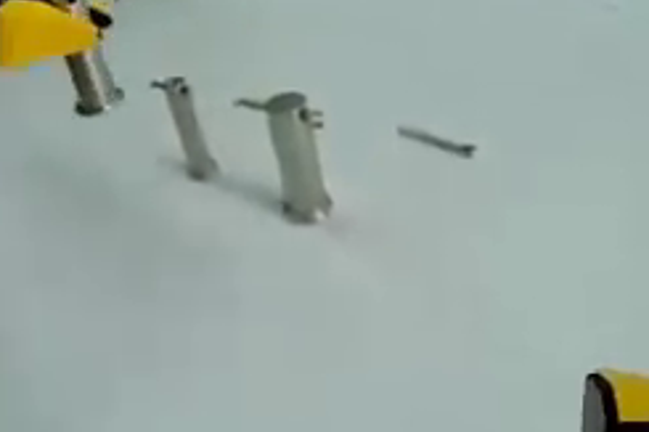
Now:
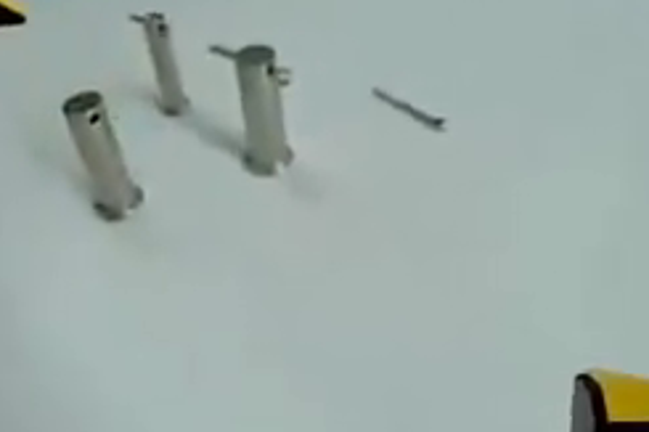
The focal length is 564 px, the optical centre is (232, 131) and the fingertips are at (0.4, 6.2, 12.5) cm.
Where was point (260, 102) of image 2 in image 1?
[295, 149]
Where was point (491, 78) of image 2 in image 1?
[506, 100]
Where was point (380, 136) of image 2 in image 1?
[413, 170]
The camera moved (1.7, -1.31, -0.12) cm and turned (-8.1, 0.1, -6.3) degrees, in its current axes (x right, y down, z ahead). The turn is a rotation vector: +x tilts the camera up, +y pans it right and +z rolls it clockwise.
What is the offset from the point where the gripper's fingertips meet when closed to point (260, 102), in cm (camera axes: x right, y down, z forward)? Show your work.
In image 1: (295, 149)
Lens distortion: small
With the camera's turn undone = (295, 149) rotated by (8.1, -0.1, 6.3) degrees = (296, 76)
Parallax in x = 296 - 260 = 36 px
Pixels from centre = 296 - 232 = 64 px
Depth = (focal length * move right - pixels from centre * move ahead) / parallax = (564 * 1.7 - 64 * (-0.12)) / 36 = (958.8 - (-7.68)) / 36 = 966.48 / 36 = 26.8 cm
Right of the camera = (x - centre x) * depth / focal length = (260 - 232) * 26.8 / 564 = 1.3 cm
Down from the camera = (y - centre y) * depth / focal length = (102 - 131) * 26.8 / 564 = -1.4 cm
Offset = (right, down, depth) - fingertips = (1.3, -1.4, 26.8) - (0.4, 6.2, 12.5) = (0.9, -7.6, 14.3) cm
Would the fingertips close on that exact spot? no
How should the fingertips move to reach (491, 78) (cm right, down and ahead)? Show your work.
In image 1: (506, 100)
Lens distortion: too large to triangulate
Estimated depth ≈ 32.2 cm
Right of the camera ≈ 16.0 cm
Down from the camera ≈ -3.3 cm
Offset = (right, down, depth) - fingertips = (16.0, -3.3, 32.2) - (0.4, 6.2, 12.5) = (15.6, -9.5, 19.7) cm
Would the fingertips close on that exact spot? no
